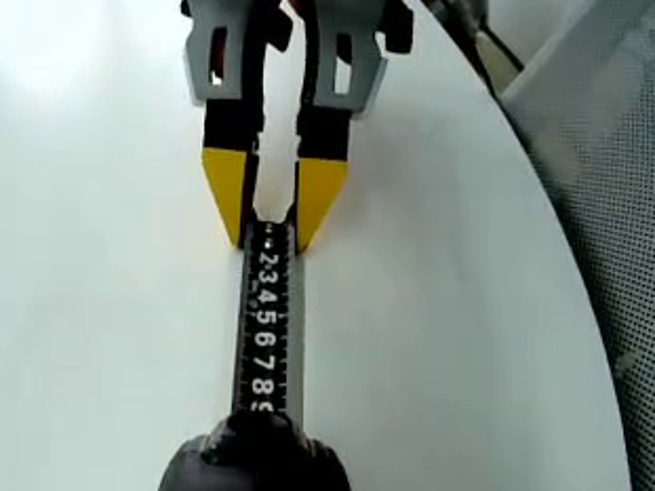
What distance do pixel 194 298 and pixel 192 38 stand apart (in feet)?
0.391

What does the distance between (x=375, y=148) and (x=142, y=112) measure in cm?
16.2

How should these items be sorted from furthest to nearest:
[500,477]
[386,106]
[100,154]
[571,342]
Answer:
[386,106], [100,154], [571,342], [500,477]

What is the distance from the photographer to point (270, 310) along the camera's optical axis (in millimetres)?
189

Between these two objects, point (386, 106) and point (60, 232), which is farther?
point (386, 106)

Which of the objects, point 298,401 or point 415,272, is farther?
point 415,272

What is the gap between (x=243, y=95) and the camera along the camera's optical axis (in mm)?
187

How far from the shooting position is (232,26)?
0.585 ft

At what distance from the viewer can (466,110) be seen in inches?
13.22

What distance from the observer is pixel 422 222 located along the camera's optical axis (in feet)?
0.799

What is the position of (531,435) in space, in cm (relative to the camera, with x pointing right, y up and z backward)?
(9.4, -7.8, -17.1)

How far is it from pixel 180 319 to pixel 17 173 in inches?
6.69

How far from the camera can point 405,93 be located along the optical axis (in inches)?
13.28

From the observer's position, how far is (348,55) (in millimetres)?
178

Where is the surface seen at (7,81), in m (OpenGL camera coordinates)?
(-0.295, 0.176, -0.331)

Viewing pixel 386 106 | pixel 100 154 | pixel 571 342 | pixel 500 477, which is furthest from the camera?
pixel 386 106

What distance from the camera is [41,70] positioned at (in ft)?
1.116

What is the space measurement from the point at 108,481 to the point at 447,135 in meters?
0.291

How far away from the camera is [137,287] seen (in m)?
0.195

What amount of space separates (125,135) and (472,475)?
0.278 m

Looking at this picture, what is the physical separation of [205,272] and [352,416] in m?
0.094

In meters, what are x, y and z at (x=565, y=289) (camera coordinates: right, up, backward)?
(0.136, -0.019, -0.228)
